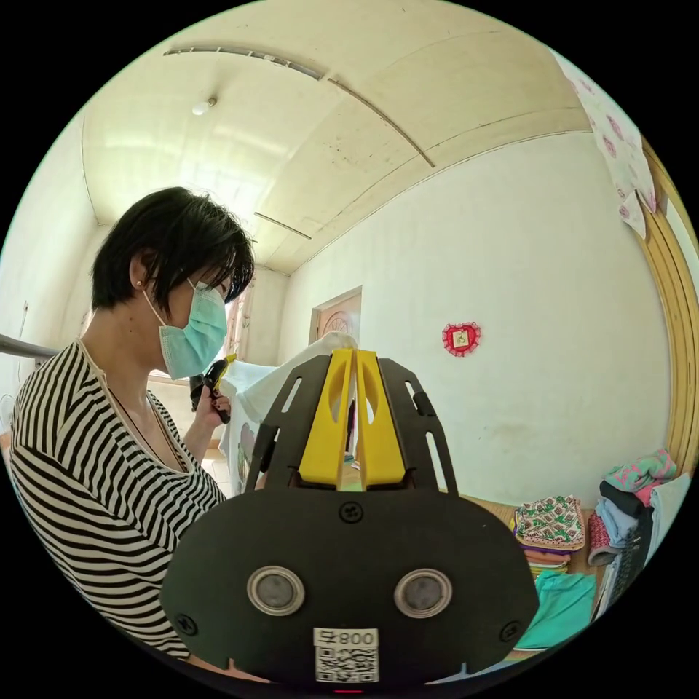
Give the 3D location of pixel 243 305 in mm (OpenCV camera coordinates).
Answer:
(-1819, -817, 3125)

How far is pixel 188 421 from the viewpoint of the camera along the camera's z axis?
274.5 centimetres

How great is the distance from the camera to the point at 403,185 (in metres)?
1.66

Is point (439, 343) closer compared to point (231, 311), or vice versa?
point (439, 343)

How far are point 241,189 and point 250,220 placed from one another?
1.955 feet

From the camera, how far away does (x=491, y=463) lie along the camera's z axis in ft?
3.10

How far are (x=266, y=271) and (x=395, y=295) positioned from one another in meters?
2.87

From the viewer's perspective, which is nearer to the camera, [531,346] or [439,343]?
[531,346]

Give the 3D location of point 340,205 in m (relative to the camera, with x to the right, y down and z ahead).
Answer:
(-0.122, -1.752, 2.046)

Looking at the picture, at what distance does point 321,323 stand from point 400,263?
1478 mm

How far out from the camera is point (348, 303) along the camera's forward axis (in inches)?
94.13

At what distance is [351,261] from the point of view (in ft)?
7.62

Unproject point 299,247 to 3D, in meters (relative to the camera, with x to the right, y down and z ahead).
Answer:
(-0.818, -1.690, 2.951)

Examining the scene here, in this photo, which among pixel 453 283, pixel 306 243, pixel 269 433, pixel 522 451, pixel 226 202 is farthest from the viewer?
pixel 306 243

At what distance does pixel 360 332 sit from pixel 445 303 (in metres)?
0.94

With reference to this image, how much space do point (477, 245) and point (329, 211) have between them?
1.81 metres

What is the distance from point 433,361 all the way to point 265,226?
2.79 metres

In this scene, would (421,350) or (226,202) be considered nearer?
(421,350)

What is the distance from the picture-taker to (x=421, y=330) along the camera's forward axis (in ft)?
4.90

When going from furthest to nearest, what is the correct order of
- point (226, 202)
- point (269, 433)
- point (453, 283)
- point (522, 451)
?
point (226, 202), point (453, 283), point (522, 451), point (269, 433)

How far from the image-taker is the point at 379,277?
1910mm

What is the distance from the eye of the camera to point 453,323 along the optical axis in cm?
128.8

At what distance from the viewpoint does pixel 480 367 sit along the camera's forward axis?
1.12 metres
